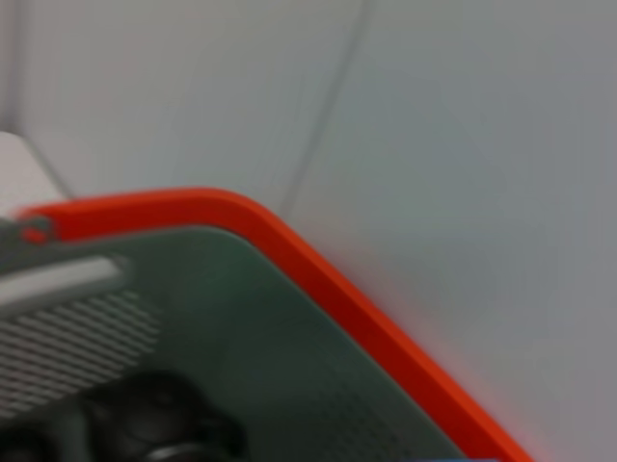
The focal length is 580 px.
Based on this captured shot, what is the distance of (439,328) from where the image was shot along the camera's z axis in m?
0.315

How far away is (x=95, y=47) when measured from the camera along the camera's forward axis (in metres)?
0.508

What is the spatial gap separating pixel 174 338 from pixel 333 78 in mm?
218

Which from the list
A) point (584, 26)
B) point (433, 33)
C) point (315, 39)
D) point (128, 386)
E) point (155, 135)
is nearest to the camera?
point (584, 26)

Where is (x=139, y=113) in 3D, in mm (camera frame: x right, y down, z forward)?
(-144, -99, 483)

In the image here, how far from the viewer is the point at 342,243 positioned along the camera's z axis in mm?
352

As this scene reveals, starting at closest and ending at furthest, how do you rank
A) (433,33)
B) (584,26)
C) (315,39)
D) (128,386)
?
(584,26) → (433,33) → (315,39) → (128,386)

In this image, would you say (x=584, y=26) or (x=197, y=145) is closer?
(x=584, y=26)

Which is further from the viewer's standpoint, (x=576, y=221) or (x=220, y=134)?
(x=220, y=134)

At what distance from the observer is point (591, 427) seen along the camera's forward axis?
26.8 cm

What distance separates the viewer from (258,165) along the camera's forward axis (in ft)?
1.286

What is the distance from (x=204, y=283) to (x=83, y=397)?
0.370 feet

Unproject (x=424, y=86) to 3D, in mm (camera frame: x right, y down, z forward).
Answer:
(55, -73, 291)

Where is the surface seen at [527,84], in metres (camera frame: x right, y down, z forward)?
(0.093, -0.065, 0.256)

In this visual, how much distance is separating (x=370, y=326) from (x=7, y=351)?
0.679 feet

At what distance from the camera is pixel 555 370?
0.899ft

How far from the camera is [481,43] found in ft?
0.875

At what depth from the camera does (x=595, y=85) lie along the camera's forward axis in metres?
0.238

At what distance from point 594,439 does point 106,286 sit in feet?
0.902

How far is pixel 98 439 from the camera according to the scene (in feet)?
1.233

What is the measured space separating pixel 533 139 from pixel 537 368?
10.8 cm

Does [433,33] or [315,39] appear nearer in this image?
[433,33]

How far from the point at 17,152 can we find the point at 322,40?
17.20 inches
